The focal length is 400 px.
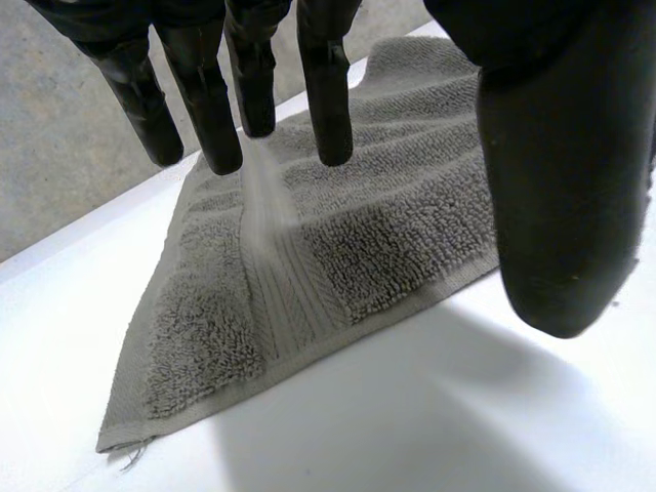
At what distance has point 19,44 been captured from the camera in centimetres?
51.0

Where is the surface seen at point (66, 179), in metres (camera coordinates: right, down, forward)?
(-0.379, -0.100, 0.575)

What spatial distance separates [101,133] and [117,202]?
10.2 centimetres

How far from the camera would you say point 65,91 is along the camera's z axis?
54.4cm

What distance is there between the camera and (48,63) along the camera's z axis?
1.731ft

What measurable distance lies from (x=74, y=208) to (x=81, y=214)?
0.01 meters

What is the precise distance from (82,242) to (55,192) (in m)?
0.14

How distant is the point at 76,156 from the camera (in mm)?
572

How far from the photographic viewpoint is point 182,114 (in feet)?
2.03

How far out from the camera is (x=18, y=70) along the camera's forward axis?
20.35 inches

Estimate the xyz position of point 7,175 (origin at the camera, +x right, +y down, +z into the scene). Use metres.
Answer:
(-0.438, -0.100, 0.544)

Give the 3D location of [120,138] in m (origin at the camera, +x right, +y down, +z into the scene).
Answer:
(-0.308, -0.163, 0.590)

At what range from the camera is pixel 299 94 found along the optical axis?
0.69 metres

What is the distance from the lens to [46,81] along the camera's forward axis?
1.746 feet

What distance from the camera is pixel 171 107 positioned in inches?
23.98

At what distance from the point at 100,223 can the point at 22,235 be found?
14.3cm
